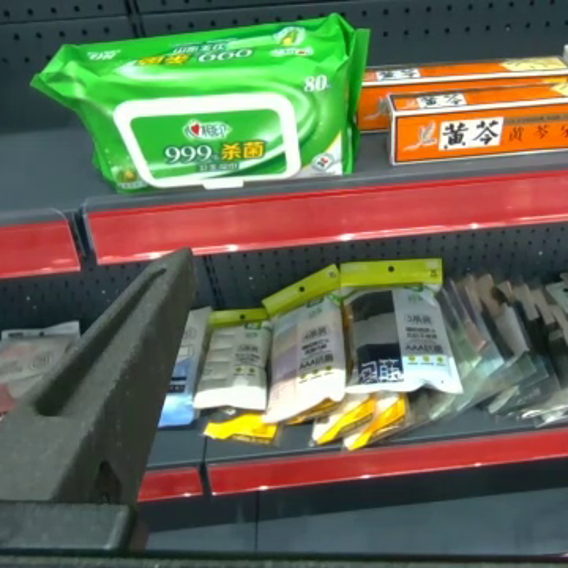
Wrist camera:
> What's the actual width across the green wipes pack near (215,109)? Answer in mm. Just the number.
106
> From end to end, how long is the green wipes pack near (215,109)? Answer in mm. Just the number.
186
